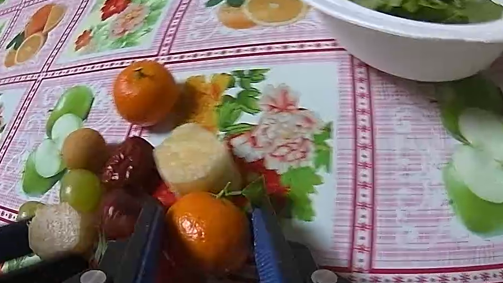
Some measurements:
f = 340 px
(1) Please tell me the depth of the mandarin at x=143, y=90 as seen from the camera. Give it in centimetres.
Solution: Roughly 17 cm.
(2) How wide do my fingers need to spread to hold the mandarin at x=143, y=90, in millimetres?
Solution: About 36 mm, judging by the image.
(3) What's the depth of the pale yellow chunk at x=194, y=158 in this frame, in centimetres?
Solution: 14 cm or so.
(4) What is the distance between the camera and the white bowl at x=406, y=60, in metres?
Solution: Approximately 0.12 m.
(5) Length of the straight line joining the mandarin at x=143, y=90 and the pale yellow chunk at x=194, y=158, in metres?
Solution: approx 0.05 m
